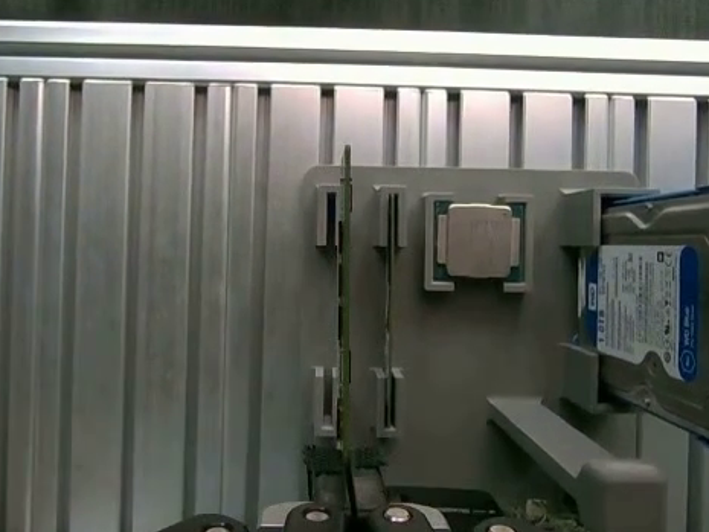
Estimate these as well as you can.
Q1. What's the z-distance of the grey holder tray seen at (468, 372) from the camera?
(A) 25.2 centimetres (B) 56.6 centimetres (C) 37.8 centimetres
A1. (C)

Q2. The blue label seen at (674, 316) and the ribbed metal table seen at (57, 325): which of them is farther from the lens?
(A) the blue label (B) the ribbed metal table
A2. (B)

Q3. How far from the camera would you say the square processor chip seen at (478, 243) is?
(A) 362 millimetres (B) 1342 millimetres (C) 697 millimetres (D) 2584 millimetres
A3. (A)

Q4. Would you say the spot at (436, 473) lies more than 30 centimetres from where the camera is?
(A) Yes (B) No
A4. (A)

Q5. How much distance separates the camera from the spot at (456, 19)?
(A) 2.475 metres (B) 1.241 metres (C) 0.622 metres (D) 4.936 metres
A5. (B)

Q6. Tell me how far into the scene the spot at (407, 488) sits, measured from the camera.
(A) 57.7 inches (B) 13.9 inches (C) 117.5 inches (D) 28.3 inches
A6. (B)

